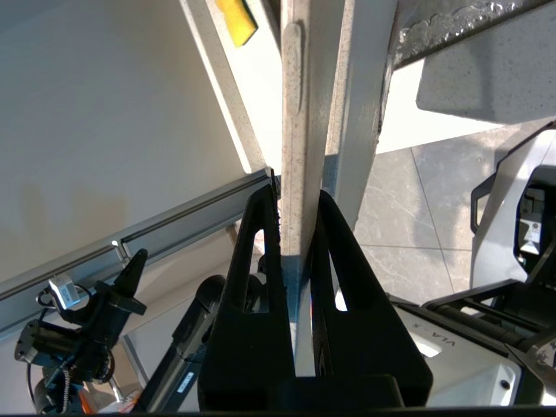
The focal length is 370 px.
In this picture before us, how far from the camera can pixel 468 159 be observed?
1347mm

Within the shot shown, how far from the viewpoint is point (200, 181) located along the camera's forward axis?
732mm

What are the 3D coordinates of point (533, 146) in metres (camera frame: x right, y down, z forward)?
(0.637, -0.156, 0.971)

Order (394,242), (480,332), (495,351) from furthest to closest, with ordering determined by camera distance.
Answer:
1. (394,242)
2. (480,332)
3. (495,351)

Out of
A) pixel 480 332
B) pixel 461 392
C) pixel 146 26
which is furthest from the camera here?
pixel 146 26

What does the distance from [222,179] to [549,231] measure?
87.5cm

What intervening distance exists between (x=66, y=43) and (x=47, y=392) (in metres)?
0.545

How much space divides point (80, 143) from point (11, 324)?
1.035 feet

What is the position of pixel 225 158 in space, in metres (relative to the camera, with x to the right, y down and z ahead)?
(-0.109, -0.102, 0.759)

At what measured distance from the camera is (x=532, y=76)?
14.72 inches

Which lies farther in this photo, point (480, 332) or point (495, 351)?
point (480, 332)

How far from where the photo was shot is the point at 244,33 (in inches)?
25.94

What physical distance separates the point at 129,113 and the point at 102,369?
1.401 feet

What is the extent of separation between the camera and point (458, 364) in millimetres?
470

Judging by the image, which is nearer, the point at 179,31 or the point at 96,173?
the point at 96,173

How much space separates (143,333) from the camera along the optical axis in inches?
87.11

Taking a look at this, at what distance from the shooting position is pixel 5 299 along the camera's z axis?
1.855 feet

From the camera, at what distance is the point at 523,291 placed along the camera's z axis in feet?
2.771

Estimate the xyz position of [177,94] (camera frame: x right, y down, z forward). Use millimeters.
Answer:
(-193, -218, 705)

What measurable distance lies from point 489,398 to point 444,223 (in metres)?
1.132

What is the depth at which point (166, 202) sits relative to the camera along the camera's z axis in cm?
69.7

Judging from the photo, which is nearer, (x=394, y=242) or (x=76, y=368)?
(x=76, y=368)

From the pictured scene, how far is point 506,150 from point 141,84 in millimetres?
1126
